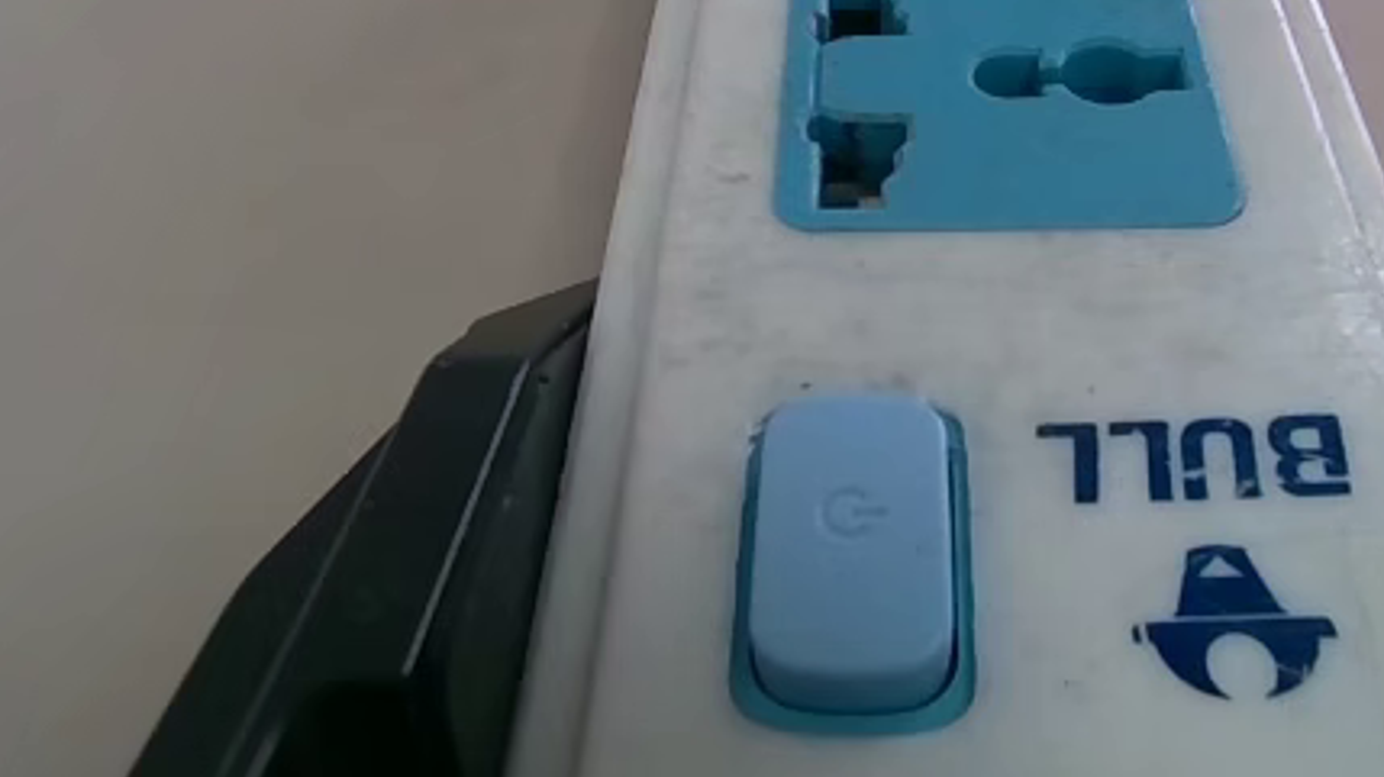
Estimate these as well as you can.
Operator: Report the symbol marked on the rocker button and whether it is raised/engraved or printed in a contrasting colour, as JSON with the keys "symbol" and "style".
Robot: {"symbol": "power icon", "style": "raised/engraved"}
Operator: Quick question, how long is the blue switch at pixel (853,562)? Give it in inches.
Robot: Approximately 0.7 in.
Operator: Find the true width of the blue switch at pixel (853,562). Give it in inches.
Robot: Looks like 0.5 in.
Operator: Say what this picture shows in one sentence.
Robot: It shows a close-up of a white power strip with a light blue switch and a blue socket panel, with a dark gripper-like part beside it.
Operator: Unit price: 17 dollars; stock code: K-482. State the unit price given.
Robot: The unit price is 17 dollars.
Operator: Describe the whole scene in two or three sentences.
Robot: A scuffed white power strip fills the right side of the view, with a blue socket panel at the top and a light blue switch below it. Dark blue lettering and a logo appear upside down to the right of the switch. A black angular part sits against the strip's left edge, and the background is a plain greyish-beige surface.
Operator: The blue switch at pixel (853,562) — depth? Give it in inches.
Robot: Roughly 2.7 in from the viewpoint.
